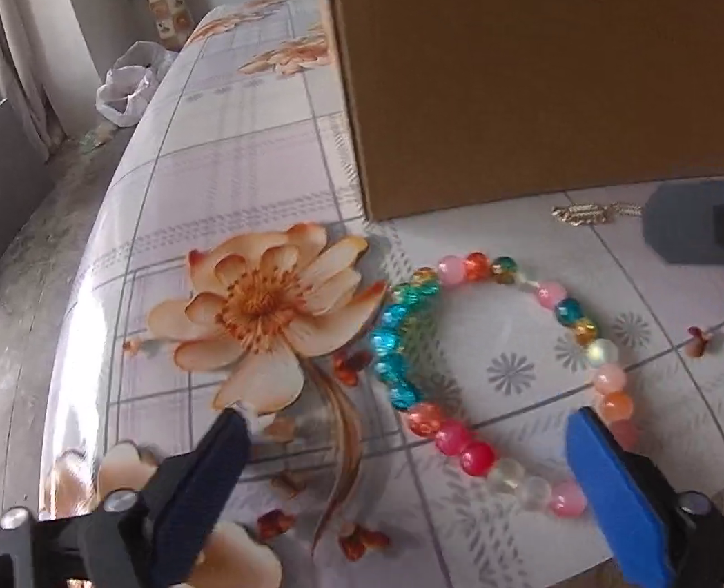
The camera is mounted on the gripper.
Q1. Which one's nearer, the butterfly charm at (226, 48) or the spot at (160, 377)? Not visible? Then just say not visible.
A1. not visible

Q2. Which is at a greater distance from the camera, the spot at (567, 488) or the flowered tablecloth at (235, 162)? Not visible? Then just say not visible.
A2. The flowered tablecloth at (235, 162).

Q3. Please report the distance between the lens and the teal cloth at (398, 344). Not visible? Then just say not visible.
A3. not visible

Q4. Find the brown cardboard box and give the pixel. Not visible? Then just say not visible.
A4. (573, 67)

